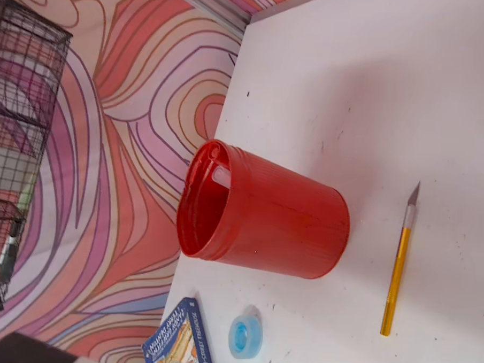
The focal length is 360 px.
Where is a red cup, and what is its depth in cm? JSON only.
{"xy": [271, 223], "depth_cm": 32.3}
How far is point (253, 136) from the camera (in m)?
0.59
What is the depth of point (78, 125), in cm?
61.2
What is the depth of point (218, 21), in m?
0.71
